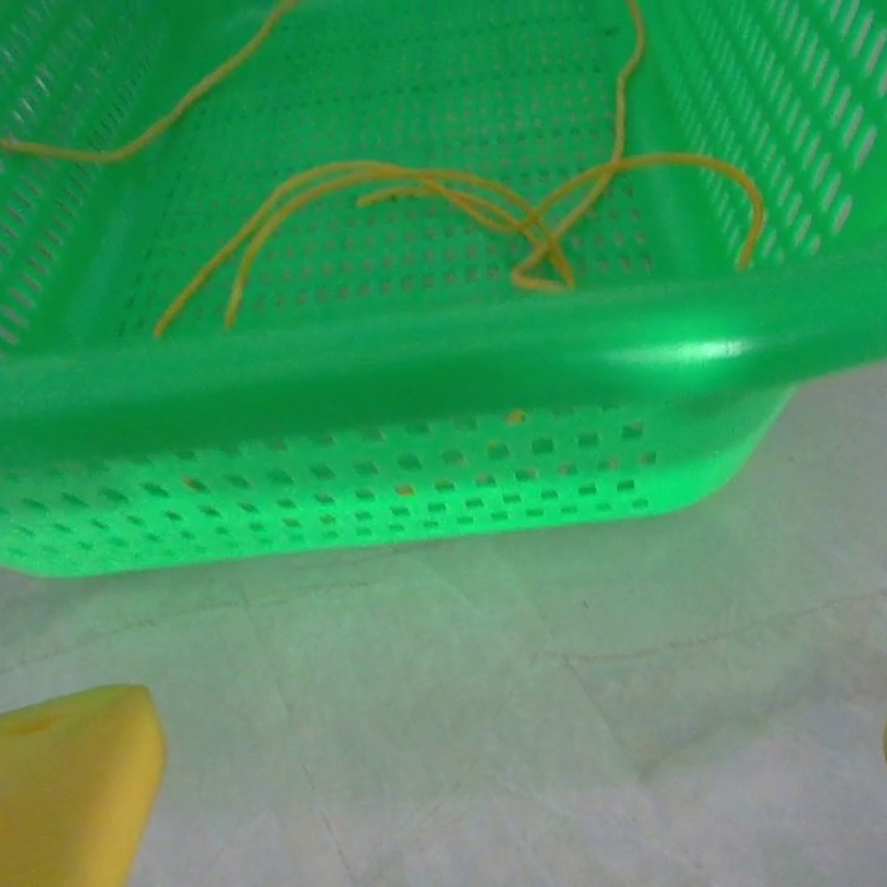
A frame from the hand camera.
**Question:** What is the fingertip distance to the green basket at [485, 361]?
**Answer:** Approximately 4.7 centimeters.

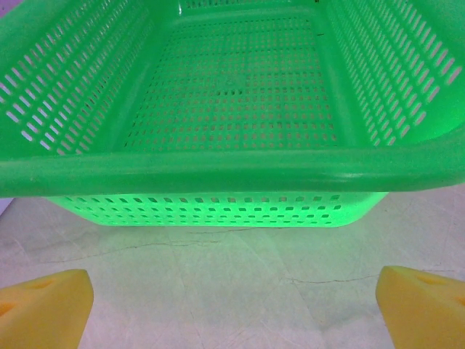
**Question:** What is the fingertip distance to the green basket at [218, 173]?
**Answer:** Approximately 3.7 centimeters.

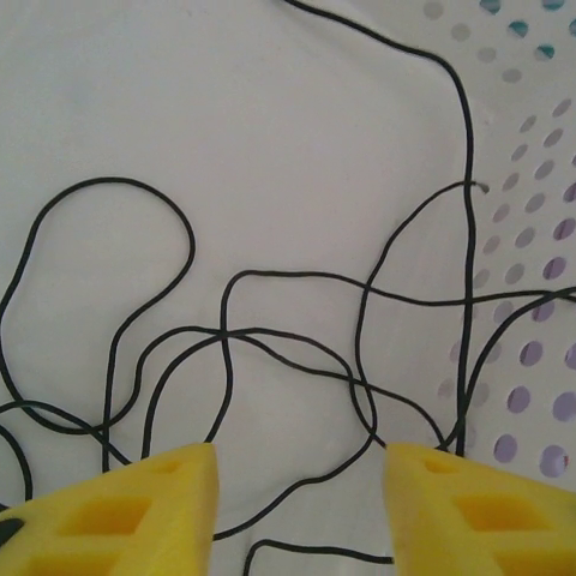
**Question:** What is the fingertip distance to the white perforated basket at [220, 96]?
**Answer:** Approximately 13.2 centimeters.

